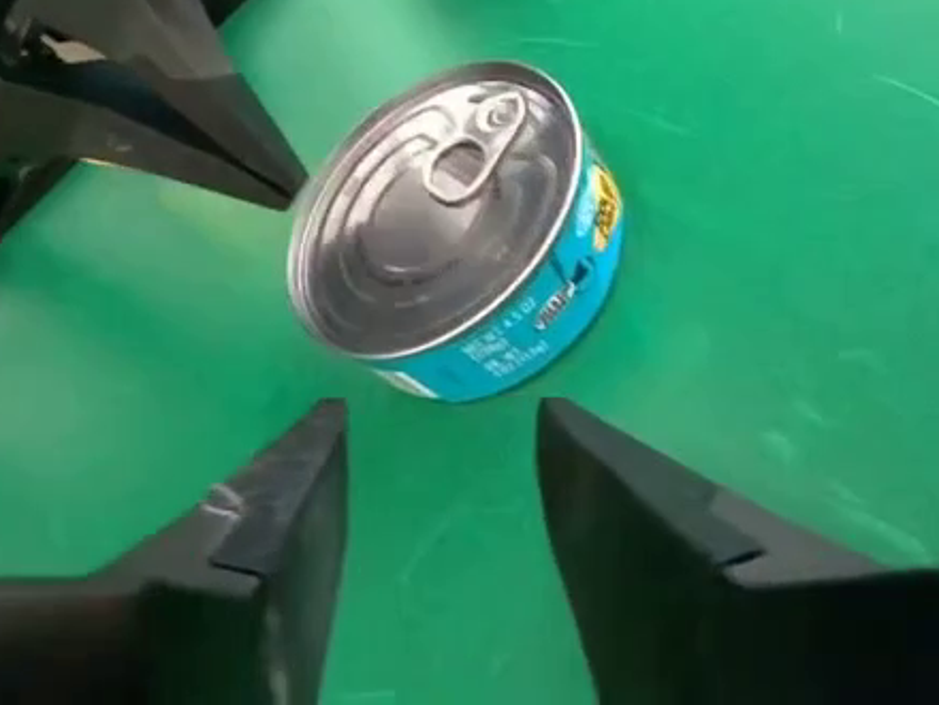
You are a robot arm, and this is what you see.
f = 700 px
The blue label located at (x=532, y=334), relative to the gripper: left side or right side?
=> right
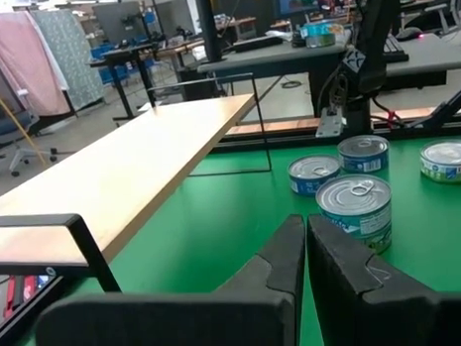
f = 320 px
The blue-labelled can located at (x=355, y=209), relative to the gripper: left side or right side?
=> right
